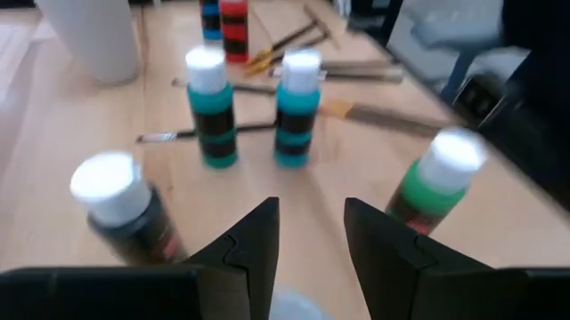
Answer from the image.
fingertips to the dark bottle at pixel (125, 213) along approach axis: 14 millimeters
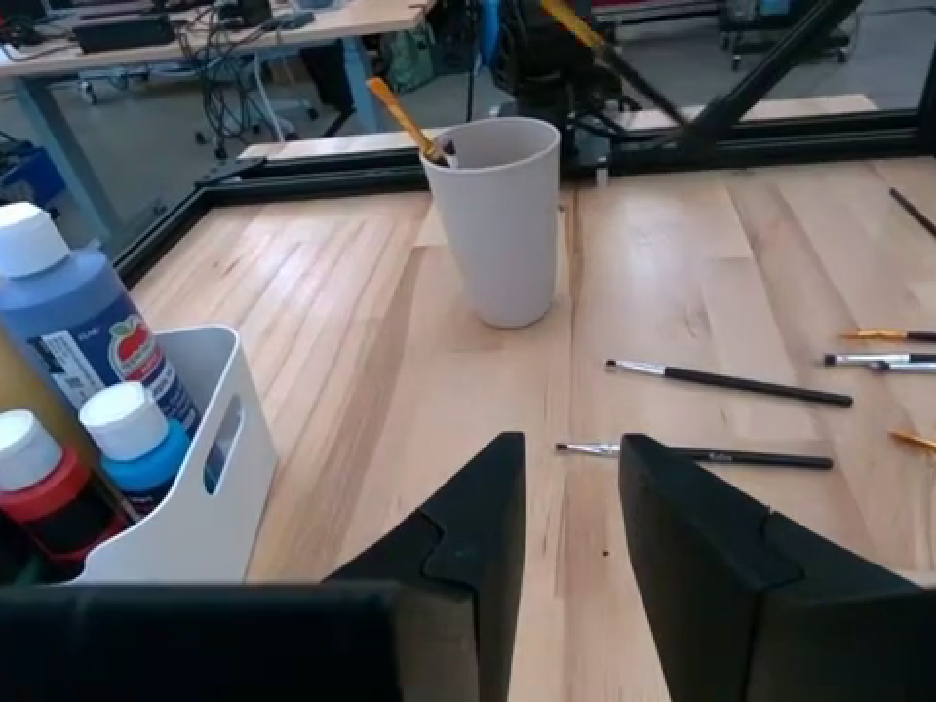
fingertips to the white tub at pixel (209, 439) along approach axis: 149 millimeters
